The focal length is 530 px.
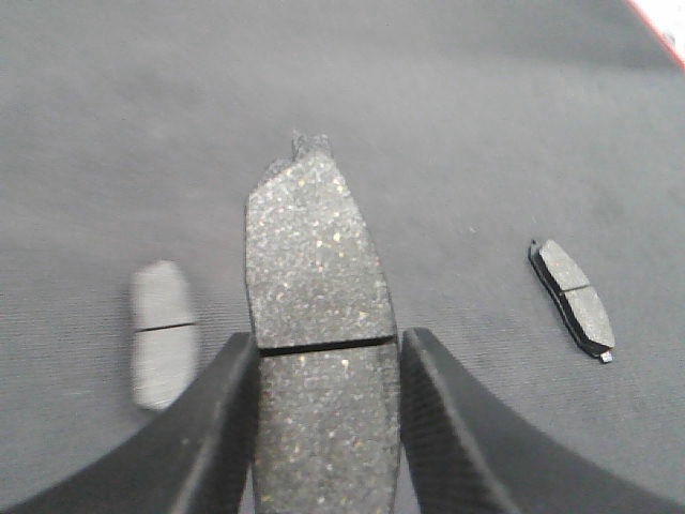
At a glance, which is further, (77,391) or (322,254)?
(77,391)

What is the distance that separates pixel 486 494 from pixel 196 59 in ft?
1.65

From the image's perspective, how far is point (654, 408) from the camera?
413 mm

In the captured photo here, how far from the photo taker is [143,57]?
48.5 cm

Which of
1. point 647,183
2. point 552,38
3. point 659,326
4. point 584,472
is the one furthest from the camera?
point 552,38

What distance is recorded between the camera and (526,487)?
0.07 meters

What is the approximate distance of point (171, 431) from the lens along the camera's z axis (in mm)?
82

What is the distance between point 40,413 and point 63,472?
0.118 feet

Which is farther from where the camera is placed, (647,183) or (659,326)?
(647,183)

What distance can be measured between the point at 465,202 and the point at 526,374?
162mm

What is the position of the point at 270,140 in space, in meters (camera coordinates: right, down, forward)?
(-0.053, -0.083, 0.466)

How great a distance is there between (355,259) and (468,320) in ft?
1.01

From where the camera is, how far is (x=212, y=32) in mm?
532

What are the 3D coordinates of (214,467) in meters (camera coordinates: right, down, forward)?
(-0.017, 0.033, 0.077)

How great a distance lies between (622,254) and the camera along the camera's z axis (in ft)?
1.66

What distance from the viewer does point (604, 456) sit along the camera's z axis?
37.8 centimetres

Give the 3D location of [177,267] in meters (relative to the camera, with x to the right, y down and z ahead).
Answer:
(-0.108, 0.022, 0.373)

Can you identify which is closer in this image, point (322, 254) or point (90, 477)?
point (90, 477)

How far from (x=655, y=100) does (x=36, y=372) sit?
2.457 ft

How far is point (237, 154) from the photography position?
1.467 ft

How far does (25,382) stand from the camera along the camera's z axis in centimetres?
30.7

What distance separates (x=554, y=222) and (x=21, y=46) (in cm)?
50.1

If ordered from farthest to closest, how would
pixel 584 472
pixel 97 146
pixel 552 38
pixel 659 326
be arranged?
1. pixel 552 38
2. pixel 659 326
3. pixel 97 146
4. pixel 584 472
